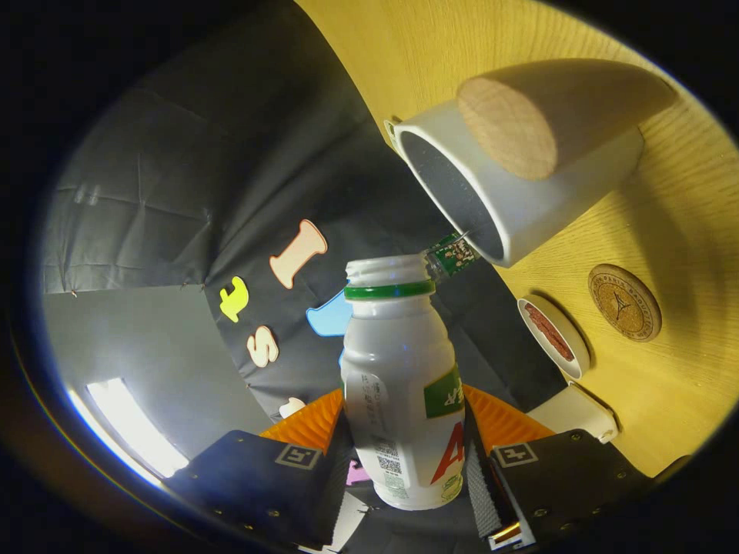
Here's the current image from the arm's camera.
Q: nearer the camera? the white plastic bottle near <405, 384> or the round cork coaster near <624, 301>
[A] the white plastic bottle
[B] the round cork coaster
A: A
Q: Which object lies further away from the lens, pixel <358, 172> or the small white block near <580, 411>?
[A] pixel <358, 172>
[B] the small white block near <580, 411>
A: A
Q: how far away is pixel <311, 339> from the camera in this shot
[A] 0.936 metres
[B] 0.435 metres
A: A
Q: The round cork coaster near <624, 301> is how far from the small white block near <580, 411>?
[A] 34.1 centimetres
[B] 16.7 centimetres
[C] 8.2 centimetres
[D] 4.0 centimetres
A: A
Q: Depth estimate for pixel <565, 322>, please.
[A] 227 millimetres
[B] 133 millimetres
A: A
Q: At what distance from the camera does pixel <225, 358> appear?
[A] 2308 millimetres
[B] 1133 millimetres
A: B
